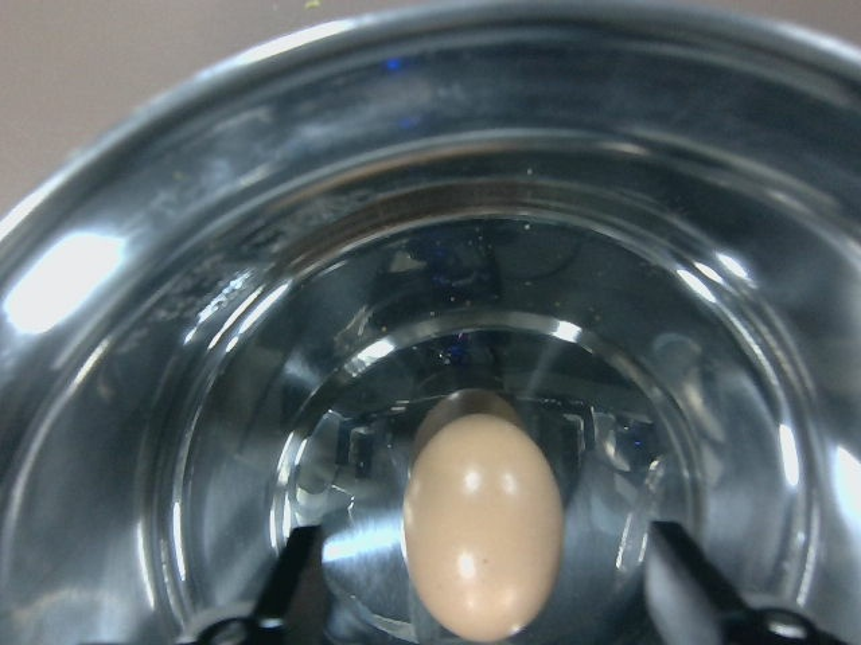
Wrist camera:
1. What planar move lines the claw up with the egg, no forward motion (inches)? Reply in plain English.
Go 0.0in to the left and 0.5in up.
